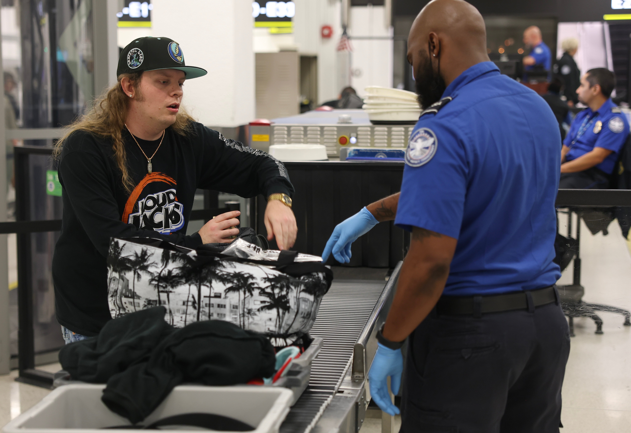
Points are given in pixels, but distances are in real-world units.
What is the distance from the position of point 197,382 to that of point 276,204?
0.71 meters

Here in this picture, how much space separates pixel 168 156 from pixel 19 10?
8.24ft

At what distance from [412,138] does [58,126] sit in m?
3.14

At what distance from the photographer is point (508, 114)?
1.28 meters

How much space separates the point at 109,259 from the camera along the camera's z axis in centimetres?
136

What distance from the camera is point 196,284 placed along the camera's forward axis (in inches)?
51.7

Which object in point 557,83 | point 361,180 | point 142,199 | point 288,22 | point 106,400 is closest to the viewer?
point 106,400

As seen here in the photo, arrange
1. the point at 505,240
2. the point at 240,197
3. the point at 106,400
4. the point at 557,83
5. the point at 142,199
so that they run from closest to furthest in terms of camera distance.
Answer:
the point at 106,400, the point at 505,240, the point at 142,199, the point at 240,197, the point at 557,83

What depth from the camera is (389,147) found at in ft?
9.68

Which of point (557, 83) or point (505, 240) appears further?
point (557, 83)

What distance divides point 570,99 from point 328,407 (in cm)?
869

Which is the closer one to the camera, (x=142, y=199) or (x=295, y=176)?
(x=142, y=199)

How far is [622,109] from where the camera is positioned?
5.42 meters

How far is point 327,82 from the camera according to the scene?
43.1 ft

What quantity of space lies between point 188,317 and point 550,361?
0.84 meters

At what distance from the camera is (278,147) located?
8.93ft

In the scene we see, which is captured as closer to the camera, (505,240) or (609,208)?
(505,240)

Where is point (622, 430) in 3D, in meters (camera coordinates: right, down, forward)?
(1.49, 1.04, 2.90)

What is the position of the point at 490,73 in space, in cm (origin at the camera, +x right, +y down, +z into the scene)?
(40, -33, 136)

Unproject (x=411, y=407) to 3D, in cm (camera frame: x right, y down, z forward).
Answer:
(23, 46, 144)

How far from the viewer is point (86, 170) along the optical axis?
1.55 meters

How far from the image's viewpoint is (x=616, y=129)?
187 inches

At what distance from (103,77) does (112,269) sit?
2757 mm
